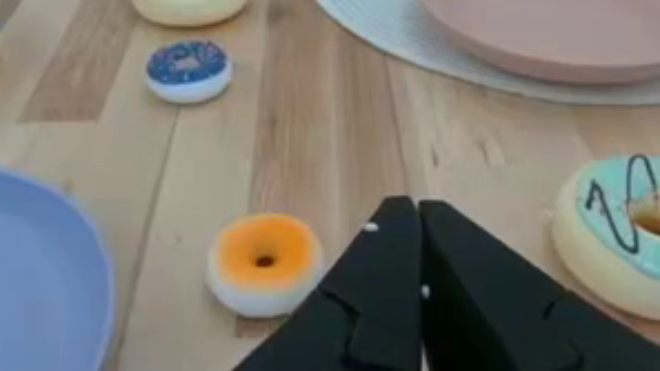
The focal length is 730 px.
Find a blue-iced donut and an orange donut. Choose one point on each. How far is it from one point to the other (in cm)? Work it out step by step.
Blue-iced donut: pixel (190, 65), depth ≈ 41.5 cm
Orange donut: pixel (267, 261), depth ≈ 30.1 cm
Difference across the image ≈ 10.4 cm
Depth difference = 41.5 - 30.1 = 11.4 cm
Distance = √(difference across the image² + depth difference²) = √(10.4² + 11.4²) = 15.4 cm
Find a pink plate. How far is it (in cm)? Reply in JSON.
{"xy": [563, 1], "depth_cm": 48.8}
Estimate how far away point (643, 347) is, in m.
0.063
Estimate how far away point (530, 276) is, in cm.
7.9
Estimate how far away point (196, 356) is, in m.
0.278
